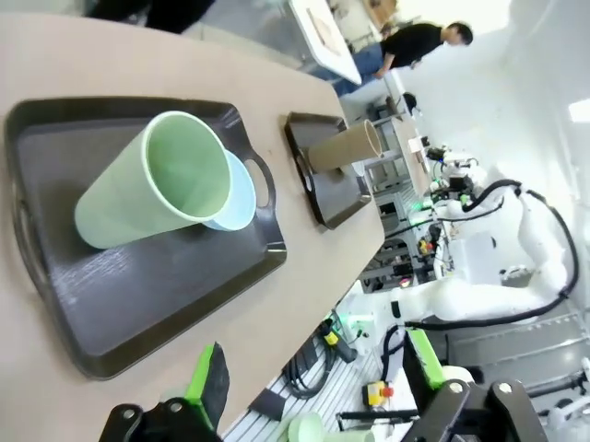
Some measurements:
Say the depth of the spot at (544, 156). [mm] 3888 mm
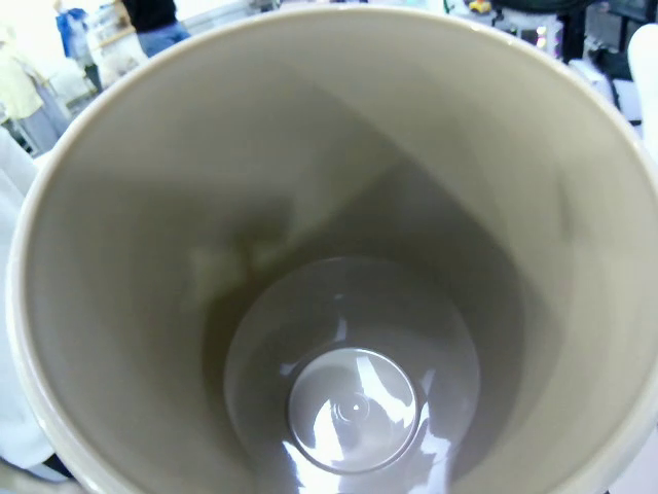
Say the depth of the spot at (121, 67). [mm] 2531 mm
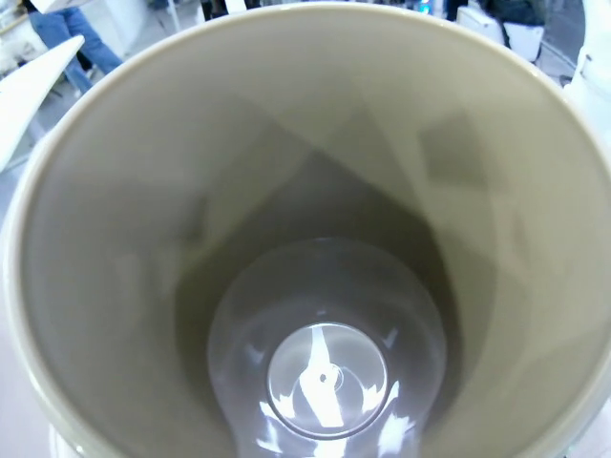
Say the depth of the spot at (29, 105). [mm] 549 mm
